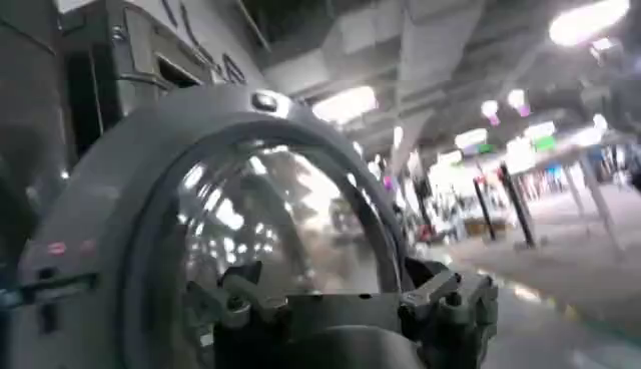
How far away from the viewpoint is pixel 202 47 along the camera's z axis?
2991 millimetres

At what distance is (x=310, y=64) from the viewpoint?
16.964 ft

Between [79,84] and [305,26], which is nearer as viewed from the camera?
[79,84]

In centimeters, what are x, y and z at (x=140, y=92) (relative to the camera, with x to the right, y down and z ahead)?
(-26.1, -13.8, 47.4)

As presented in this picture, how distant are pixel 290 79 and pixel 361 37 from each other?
51.86 inches

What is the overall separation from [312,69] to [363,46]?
3.316 ft

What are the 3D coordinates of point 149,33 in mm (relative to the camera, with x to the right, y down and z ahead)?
(-268, -242, 512)

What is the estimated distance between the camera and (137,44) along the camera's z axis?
485 millimetres

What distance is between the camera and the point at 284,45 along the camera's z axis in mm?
4990

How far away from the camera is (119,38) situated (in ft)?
1.51

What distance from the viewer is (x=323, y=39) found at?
4.81m

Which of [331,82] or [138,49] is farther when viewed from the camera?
[331,82]

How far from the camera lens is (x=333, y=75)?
18.901 ft

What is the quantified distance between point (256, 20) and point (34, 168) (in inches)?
205.13

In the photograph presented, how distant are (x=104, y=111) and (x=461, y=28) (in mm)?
5438

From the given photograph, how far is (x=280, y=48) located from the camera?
5008 mm

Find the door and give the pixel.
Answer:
(110, 191)

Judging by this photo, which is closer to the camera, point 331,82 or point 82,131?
point 82,131
